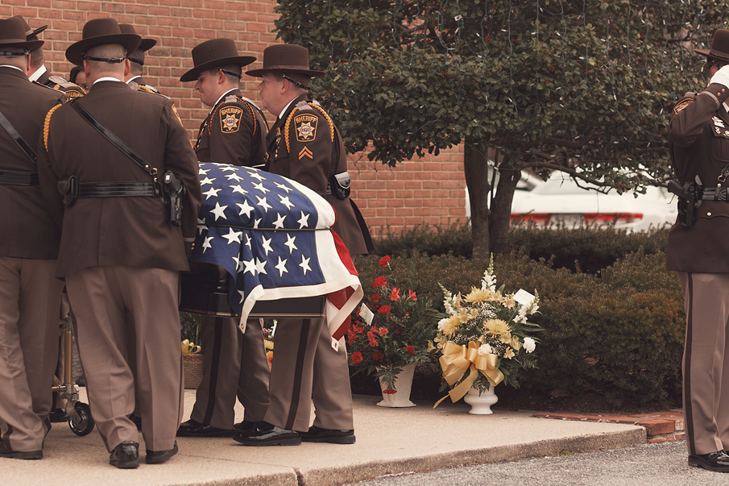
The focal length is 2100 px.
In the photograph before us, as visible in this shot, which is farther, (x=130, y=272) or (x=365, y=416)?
(x=365, y=416)

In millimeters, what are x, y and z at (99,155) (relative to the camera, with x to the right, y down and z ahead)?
(-1244, -412, 9863)

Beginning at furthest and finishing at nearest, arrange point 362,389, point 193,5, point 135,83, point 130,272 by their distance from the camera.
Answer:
point 193,5
point 362,389
point 135,83
point 130,272

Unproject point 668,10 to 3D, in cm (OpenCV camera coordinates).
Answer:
(257, -196, 1772)

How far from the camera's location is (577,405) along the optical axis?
1380 centimetres

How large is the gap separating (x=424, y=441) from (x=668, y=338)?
229 centimetres

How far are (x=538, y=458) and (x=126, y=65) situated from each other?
3.13m

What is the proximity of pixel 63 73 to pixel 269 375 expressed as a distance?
772cm

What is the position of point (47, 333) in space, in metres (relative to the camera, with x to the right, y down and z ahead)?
(-1.62, 0.46, 10.74)

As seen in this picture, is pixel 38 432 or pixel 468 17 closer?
pixel 38 432

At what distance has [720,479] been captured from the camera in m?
10.6

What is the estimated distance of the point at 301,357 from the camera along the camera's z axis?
11.3m

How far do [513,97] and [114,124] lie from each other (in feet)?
22.7

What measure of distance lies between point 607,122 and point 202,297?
6.79 meters

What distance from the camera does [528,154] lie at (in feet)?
61.3

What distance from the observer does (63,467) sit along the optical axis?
9.92 m

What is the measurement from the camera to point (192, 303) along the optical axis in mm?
10698

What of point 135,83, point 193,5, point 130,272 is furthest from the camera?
point 193,5

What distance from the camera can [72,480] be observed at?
9288 mm

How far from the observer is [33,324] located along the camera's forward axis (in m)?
10.6

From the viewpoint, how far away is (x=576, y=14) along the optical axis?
58.1ft

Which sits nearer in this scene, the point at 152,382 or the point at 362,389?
the point at 152,382

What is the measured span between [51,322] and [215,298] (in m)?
0.96
